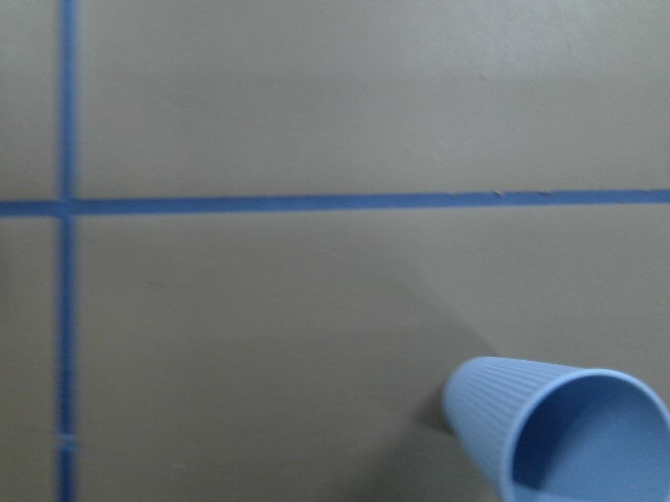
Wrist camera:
Input: From this vantage point, how far off is the spot at pixel <461, 431>, in cm? A rough figure will do. Leave out the unit.
Output: 26
Input: From this vantage point, how far off is the spot at pixel <326, 94>, in cm? A rough figure will do. Leave out the unit.
Output: 31
Input: Depth of the spot at pixel <139, 404> from the viewer, in cm? A rough figure will do. Leave out the unit.
Output: 29
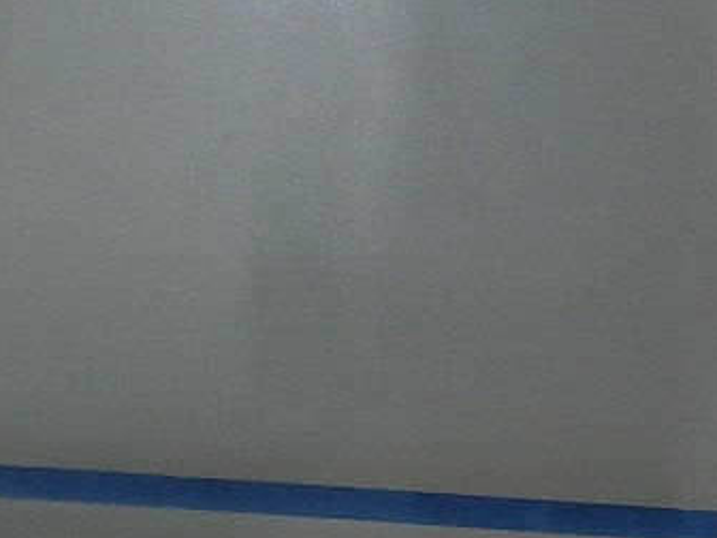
Input: From this vantage point, how far off is the spot at pixel <474, 5>, in cm? A rough figure will do. Leave out the unit.
Output: 34
Input: From this vantage point, how far off is the spot at pixel <20, 492>, in cm? A rough figure will do. Leave out the unit.
Output: 31
Input: Depth of the spot at pixel <442, 235> from the viewer, in cm? A rough figure will do. Leave out the unit.
Output: 33
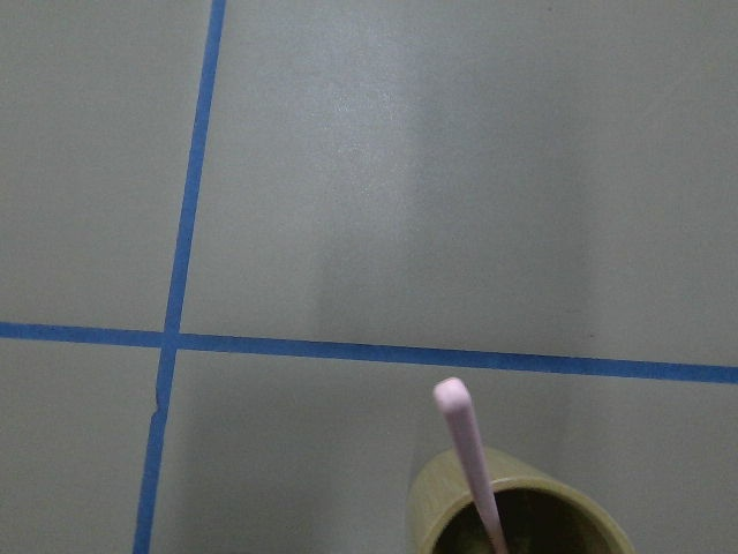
Input: From this vantage point, how far off is the spot at pixel <246, 416>, in cm? A rough figure will do. Leave out the unit.
Output: 33
Input: From this vantage point, how far off is the spot at pixel <414, 171>, in cm? A rough figure will do. Leave out the unit.
Output: 35
Input: Depth of the spot at pixel <204, 282> from the viewer, in cm? A rough figure will do. Leave out the unit.
Output: 34
